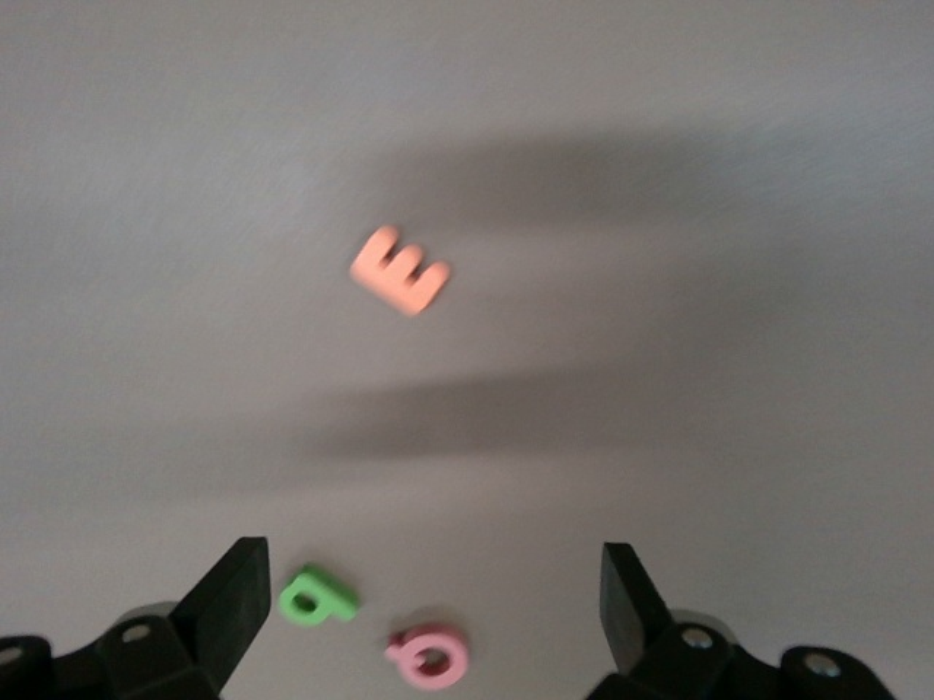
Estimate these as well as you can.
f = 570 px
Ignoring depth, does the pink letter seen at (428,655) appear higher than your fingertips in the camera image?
no

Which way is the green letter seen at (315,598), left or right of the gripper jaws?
left

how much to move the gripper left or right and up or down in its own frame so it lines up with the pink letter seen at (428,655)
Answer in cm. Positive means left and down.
[1.1, 9.1]

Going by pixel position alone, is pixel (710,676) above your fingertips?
no

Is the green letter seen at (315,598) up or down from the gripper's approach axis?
down

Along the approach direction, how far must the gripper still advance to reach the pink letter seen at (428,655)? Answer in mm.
99

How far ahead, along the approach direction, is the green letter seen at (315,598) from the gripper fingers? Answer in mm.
92

